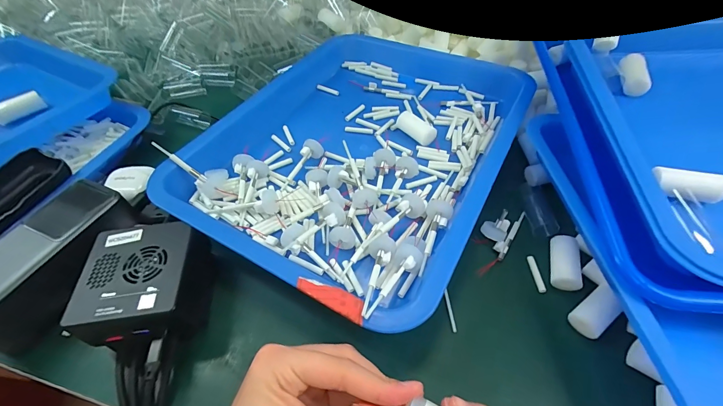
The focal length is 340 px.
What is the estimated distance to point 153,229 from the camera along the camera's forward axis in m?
0.26

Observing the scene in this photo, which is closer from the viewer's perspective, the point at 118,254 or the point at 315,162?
the point at 118,254

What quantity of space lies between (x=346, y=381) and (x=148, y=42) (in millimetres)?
608

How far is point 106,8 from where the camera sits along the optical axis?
585 millimetres

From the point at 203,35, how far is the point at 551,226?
21.74 inches

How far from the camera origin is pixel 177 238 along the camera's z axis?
0.823 feet

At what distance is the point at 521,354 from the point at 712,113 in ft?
0.96

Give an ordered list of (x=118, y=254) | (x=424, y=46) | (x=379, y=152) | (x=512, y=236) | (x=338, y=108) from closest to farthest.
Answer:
(x=118, y=254)
(x=512, y=236)
(x=379, y=152)
(x=338, y=108)
(x=424, y=46)

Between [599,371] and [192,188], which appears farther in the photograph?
[192,188]

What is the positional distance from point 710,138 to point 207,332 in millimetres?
455

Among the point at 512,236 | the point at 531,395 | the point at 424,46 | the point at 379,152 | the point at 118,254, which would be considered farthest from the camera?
the point at 424,46

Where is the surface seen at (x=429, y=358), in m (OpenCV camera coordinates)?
(0.047, 0.109, 0.236)

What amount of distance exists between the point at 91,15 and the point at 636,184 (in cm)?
78.5

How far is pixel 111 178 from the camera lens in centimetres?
33.5

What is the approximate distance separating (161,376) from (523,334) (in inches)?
10.10

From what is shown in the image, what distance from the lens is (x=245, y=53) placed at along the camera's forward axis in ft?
1.69

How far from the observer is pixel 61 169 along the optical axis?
31.8 centimetres

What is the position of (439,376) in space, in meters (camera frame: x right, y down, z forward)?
(0.053, 0.118, 0.229)

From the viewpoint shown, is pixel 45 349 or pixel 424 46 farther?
pixel 424 46

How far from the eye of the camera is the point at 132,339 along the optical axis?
0.23 m

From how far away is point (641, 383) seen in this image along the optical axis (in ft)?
0.71

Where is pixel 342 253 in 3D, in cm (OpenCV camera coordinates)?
(-1.5, 4.0, 26.6)

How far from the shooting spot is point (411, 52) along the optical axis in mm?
438
